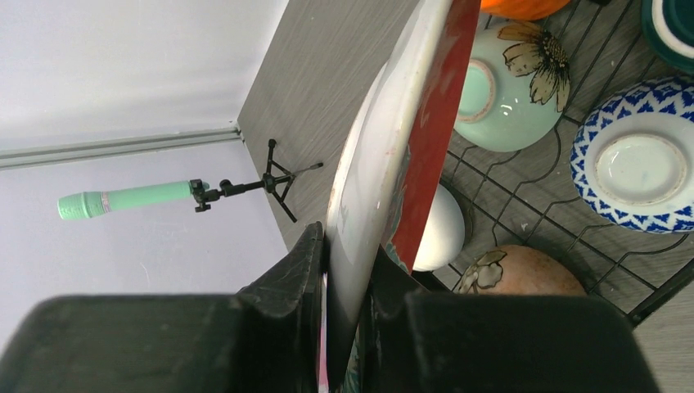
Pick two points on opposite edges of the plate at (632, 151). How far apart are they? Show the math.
Real span ≈ 10.1 cm
Edges: (632, 87), (632, 228)
Span in pixels = 228 - 87 = 141 px
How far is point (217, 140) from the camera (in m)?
0.967
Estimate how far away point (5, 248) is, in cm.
67.1
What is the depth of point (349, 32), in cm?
53.2
